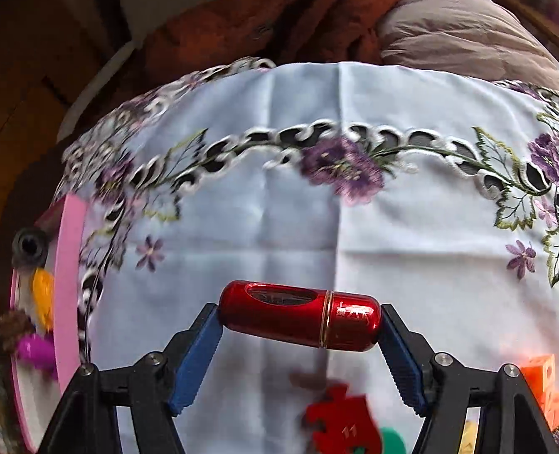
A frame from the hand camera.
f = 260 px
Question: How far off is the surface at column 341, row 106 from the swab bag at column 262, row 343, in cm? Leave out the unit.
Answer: not found

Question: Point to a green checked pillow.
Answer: green checked pillow not visible

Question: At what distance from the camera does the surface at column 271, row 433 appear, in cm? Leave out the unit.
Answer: 11

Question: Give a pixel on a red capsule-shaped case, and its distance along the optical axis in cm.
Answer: column 301, row 316, 10 cm

